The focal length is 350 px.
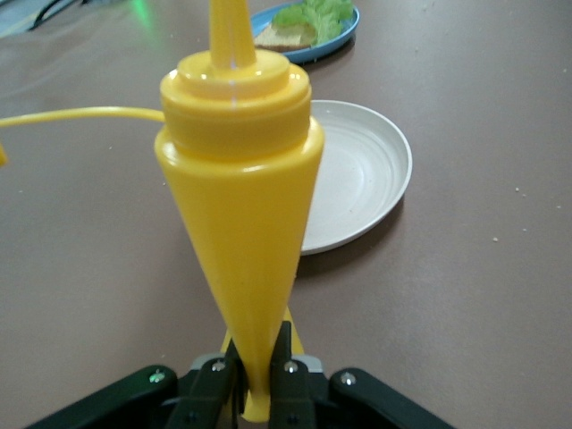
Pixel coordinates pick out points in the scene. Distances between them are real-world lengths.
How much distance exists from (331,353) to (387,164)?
0.563 feet

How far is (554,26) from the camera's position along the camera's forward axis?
438mm

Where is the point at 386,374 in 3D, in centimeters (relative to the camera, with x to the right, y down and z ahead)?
(5.9, 9.5, 20.7)

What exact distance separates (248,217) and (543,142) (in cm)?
33.7

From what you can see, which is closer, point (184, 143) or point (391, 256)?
point (184, 143)

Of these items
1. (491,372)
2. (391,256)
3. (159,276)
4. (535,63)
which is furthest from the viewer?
(535,63)

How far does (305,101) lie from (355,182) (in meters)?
0.23

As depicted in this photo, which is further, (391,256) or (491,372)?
(391,256)

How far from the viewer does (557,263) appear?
0.771 feet

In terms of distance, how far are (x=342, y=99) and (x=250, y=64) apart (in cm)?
35.6

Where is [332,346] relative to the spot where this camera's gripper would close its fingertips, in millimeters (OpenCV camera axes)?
(39, 25, 60)

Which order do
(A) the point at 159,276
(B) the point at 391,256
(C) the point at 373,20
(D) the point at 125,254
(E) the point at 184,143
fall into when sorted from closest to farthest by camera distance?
1. (E) the point at 184,143
2. (B) the point at 391,256
3. (A) the point at 159,276
4. (D) the point at 125,254
5. (C) the point at 373,20

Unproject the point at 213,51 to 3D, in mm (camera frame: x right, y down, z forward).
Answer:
(-17, -38, 78)

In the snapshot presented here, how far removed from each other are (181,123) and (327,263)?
20.4 cm

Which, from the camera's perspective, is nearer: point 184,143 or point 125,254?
point 184,143

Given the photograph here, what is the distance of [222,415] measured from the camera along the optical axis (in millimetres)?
95

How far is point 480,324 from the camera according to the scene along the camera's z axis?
217 mm

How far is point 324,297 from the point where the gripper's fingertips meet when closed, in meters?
0.09

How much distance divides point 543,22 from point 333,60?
0.901 feet

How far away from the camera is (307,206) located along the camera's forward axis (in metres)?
0.09

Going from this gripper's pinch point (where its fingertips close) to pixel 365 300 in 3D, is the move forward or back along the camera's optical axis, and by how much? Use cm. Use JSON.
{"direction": "forward", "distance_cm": 7.6}

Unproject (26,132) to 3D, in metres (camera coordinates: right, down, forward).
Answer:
(-0.378, -0.120, 0.494)

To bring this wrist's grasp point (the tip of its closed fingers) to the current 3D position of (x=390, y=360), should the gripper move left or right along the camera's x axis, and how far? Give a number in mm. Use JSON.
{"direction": "right", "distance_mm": 73}

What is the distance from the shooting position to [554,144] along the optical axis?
0.31m

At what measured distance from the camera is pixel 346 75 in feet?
1.46

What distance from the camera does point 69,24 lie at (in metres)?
0.82

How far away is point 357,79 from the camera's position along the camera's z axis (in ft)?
1.42
